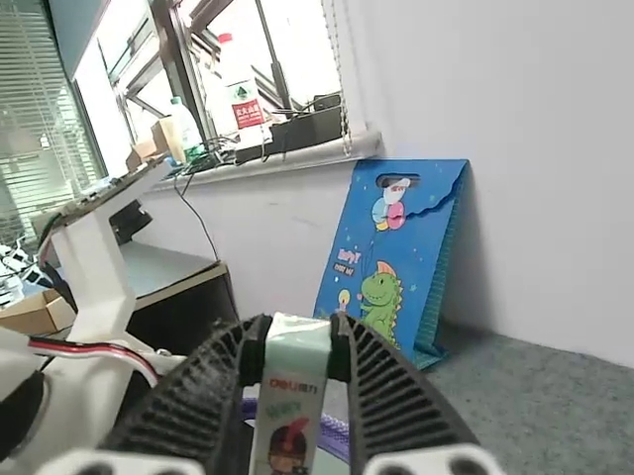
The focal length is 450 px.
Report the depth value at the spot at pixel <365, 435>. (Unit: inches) 3.4 inches
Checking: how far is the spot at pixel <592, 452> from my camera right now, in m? 0.352 metres
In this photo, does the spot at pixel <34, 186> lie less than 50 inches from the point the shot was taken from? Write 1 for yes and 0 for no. 0
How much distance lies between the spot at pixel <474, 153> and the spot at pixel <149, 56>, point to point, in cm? 192.3 centimetres
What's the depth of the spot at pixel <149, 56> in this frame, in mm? 2009 millimetres
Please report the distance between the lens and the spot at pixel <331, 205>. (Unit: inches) 29.3 inches
